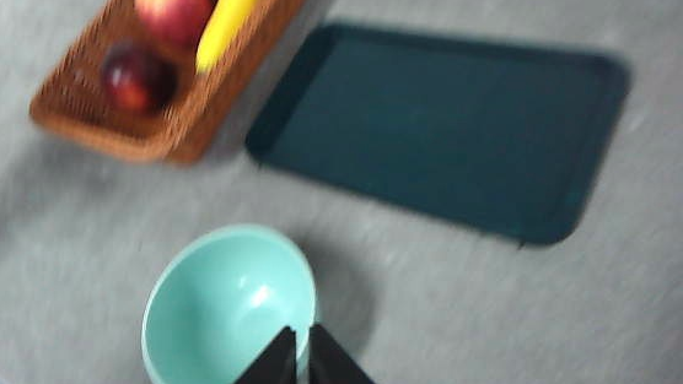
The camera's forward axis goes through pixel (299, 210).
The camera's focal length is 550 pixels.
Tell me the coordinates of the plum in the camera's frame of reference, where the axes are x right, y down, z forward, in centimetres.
(-14.6, -11.8, 49.7)
